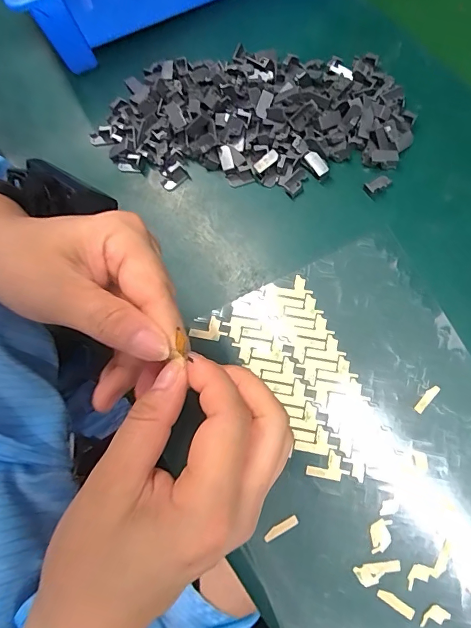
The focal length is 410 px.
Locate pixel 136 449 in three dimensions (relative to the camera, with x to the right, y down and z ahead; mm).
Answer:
(-35, 51, 171)

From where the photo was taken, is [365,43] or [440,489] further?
[365,43]

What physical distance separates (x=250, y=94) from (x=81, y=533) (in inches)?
12.24

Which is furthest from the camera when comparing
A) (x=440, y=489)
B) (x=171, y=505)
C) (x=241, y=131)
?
(x=241, y=131)

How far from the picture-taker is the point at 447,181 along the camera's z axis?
287 millimetres

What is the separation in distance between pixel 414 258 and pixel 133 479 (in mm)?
228

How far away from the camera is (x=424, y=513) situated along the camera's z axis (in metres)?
0.237

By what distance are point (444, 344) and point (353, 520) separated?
0.127 m

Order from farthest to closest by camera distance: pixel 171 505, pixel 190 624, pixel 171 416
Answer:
pixel 190 624
pixel 171 416
pixel 171 505

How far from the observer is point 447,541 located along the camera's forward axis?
9.06 inches

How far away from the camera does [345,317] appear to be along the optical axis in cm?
27.9

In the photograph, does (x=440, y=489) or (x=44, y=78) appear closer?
(x=440, y=489)

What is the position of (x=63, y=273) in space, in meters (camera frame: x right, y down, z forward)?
(-0.071, -0.019, 0.195)

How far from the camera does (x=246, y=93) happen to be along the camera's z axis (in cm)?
33.1

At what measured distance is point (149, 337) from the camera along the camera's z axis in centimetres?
19.1

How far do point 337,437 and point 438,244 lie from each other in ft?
0.516

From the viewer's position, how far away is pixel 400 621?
0.743 ft

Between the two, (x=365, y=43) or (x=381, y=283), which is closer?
(x=381, y=283)

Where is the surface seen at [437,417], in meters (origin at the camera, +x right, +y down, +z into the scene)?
(0.133, 0.066, 0.248)

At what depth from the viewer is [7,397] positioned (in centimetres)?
24.4

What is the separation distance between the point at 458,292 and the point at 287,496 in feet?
0.589

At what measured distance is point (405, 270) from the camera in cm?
27.9

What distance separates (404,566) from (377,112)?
12.52 inches
